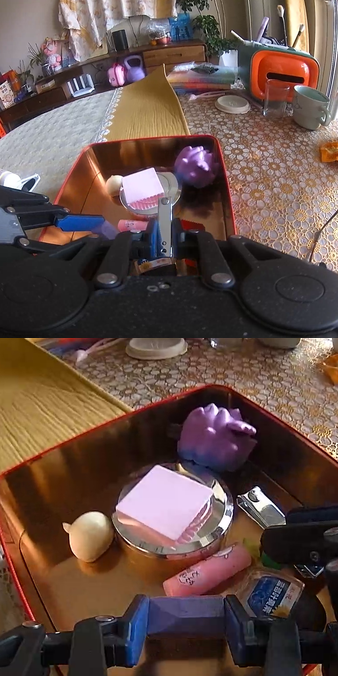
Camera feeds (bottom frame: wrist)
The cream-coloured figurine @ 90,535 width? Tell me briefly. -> About 2.9 centimetres across.
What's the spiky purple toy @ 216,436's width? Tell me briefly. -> 5.0 centimetres wide.
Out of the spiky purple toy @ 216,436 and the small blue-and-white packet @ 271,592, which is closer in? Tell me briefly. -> Should be the small blue-and-white packet.
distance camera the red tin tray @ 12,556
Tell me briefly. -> 15.3 centimetres or so.
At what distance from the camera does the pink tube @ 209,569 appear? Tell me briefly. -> That's 18.3 centimetres.
